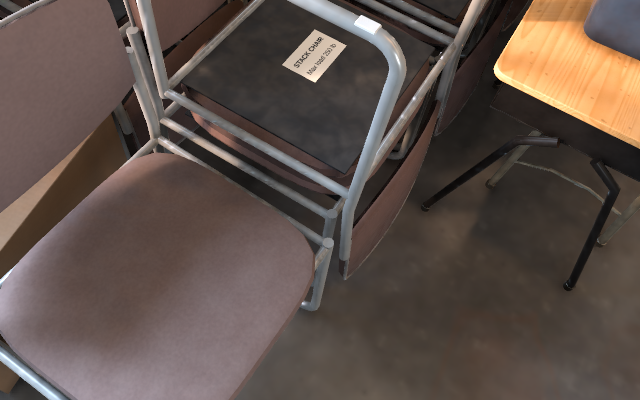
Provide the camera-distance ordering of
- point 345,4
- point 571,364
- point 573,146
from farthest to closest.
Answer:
point 571,364 > point 345,4 > point 573,146

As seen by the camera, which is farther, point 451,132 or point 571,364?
point 451,132

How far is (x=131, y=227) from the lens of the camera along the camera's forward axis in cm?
95.9

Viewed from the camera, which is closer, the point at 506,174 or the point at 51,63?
the point at 51,63

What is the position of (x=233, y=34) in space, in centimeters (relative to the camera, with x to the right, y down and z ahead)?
(-18.1, -34.7, 114.8)

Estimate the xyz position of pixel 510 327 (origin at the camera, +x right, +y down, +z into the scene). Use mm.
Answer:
(485, 324, 1392)

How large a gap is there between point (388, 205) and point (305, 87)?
12.36 inches

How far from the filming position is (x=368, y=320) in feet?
4.468

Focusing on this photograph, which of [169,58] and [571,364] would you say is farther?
[571,364]

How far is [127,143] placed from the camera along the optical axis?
1551 mm

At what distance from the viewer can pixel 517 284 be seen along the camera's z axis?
1.456 meters

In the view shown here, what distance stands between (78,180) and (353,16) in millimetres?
743

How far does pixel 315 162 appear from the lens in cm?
101.6

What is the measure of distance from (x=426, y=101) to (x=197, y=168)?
66.4 cm

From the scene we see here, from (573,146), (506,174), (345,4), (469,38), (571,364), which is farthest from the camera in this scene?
(469,38)

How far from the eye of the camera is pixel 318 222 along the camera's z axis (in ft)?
4.880

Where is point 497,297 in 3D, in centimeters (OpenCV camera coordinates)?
(46.4, 25.5, 143.1)

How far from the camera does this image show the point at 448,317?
4.555 feet

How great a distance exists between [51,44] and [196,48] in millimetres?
532

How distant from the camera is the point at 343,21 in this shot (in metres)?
0.672

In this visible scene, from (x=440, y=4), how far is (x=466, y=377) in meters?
0.884

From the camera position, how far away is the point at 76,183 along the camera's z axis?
1.138m

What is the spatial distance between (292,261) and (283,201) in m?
0.558
